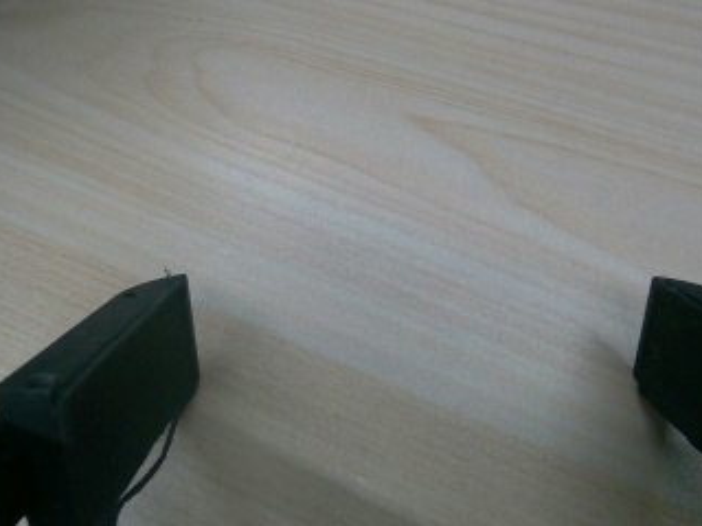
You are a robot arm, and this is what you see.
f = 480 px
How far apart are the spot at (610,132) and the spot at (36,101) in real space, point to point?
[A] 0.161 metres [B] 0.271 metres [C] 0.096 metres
A

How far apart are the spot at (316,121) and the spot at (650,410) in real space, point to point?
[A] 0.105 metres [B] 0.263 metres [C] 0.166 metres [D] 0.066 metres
A

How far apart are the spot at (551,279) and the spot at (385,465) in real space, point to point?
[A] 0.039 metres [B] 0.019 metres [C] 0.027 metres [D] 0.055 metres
D

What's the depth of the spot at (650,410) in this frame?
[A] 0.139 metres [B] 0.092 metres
B

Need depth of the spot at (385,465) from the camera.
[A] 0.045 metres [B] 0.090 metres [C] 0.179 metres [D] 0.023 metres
B

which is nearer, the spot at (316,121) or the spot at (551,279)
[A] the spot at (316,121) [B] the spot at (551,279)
B

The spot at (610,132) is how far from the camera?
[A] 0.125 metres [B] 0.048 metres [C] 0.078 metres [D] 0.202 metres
A

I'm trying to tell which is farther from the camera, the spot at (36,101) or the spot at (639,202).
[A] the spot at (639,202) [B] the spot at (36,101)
B

